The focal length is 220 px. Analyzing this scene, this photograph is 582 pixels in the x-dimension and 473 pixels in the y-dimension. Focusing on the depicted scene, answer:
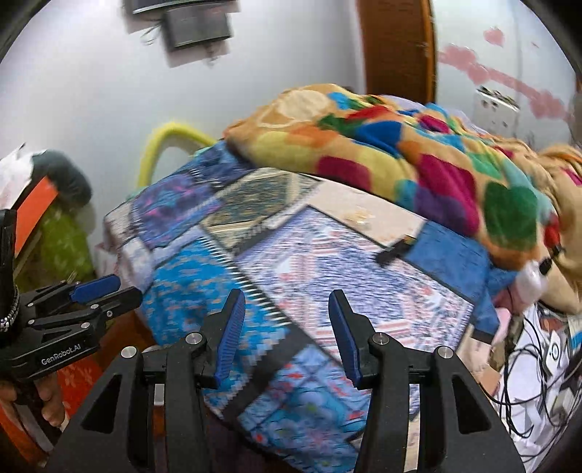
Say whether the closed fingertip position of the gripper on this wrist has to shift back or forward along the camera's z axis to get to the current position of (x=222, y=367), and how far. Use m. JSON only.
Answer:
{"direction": "back", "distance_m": 0.059}

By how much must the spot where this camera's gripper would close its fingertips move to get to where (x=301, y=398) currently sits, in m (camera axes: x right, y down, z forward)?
(0.018, 0.133, 0.069)

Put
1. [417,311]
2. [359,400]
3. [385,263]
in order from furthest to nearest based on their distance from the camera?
[385,263] → [417,311] → [359,400]

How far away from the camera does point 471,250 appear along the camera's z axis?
266 millimetres

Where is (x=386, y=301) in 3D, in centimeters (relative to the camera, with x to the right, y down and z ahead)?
(12.7, 7.5, 25.2)

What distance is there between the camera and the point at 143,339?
0.743 meters

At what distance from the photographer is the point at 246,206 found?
44.3cm

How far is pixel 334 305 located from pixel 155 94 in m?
1.323

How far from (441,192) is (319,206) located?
9.52 inches

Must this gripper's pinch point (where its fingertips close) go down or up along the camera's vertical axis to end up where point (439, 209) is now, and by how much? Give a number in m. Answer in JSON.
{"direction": "up", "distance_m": 0.096}

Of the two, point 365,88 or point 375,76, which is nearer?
point 375,76

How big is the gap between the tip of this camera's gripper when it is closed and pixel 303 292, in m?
0.161

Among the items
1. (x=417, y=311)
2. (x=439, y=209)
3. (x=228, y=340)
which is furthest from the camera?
(x=439, y=209)

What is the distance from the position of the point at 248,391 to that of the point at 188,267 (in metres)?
0.218

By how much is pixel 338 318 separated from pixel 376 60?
2.904 meters

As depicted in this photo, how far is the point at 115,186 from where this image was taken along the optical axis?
3.035 feet

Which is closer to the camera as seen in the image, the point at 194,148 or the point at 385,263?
the point at 385,263

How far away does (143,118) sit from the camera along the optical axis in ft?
2.910

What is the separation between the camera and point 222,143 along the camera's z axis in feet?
2.374

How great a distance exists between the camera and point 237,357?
10.18 inches

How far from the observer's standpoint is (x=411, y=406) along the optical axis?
6.21 inches

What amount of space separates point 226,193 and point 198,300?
272 millimetres

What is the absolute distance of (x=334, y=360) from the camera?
217mm

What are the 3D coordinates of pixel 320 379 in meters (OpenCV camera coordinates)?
(0.039, 0.148, 0.205)

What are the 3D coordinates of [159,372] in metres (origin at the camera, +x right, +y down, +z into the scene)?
(-0.045, 0.048, 0.062)

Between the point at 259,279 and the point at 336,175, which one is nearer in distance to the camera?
the point at 259,279

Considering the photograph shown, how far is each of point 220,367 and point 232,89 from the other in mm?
1562
